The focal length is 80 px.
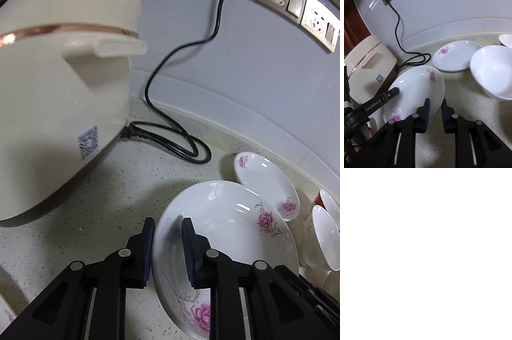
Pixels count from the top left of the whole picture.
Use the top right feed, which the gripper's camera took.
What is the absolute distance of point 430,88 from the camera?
6.13 inches

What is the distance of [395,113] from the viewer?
15.4cm

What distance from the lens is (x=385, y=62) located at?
0.837ft

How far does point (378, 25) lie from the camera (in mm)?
263

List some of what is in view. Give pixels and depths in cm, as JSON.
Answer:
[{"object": "cream rice cooker", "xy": [368, 67], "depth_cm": 20.0}, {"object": "smaller flowered plate", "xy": [454, 57], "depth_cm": 21.4}, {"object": "counter", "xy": [467, 103], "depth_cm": 12.1}, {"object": "large white bowl", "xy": [501, 72], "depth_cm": 11.0}]

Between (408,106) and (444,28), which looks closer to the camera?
(408,106)

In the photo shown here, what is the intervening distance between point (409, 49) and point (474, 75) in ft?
1.102

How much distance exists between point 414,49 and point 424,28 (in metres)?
0.112

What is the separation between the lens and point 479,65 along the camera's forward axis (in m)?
0.109

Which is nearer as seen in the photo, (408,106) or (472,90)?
(472,90)

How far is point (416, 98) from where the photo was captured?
0.165 metres

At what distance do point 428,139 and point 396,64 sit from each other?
29.6cm

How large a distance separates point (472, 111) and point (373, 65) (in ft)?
0.971

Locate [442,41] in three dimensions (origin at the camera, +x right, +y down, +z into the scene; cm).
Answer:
(5.1, -15.5, 25.3)

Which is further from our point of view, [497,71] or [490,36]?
[490,36]

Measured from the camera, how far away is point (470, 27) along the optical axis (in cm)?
17.6

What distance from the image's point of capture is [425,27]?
236 mm

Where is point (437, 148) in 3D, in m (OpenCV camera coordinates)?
(0.012, 0.104, 0.095)
